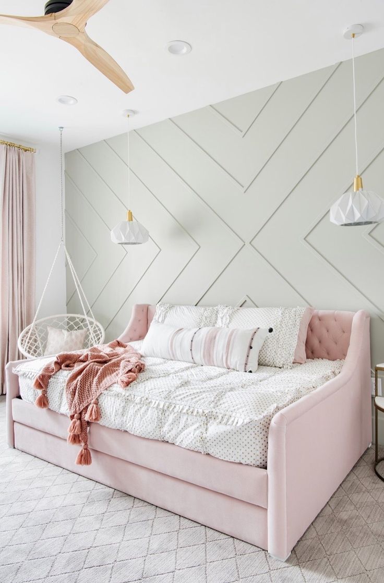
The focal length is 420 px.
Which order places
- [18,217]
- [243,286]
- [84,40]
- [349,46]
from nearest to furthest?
[84,40] < [349,46] < [243,286] < [18,217]

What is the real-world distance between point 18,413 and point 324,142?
281 centimetres

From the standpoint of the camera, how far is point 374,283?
276 cm

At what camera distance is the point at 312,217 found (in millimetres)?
3004

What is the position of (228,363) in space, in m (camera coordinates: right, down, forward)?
(0.24, 0.47, 2.72)

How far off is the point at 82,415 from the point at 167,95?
8.08ft

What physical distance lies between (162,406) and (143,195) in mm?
2445

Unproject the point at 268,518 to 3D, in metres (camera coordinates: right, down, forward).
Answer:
(0.31, 0.91, 1.69)

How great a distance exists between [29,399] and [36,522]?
87 cm

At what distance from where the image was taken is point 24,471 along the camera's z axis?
2.54m

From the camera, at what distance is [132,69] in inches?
113

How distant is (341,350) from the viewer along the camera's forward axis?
9.17 ft

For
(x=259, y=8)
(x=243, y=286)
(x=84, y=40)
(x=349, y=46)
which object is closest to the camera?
(x=84, y=40)

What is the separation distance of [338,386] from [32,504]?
170 cm

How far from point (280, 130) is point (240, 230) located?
2.63ft

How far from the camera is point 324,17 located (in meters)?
2.33

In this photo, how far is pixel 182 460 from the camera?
1.96m

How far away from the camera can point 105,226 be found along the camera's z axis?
4324 millimetres

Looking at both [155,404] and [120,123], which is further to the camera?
[120,123]

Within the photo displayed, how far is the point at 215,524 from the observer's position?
1.88 meters

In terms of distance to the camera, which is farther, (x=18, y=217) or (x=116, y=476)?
(x=18, y=217)

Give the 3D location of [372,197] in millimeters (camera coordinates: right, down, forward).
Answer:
(1010, -523, 2336)

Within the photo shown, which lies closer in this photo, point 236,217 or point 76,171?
point 236,217
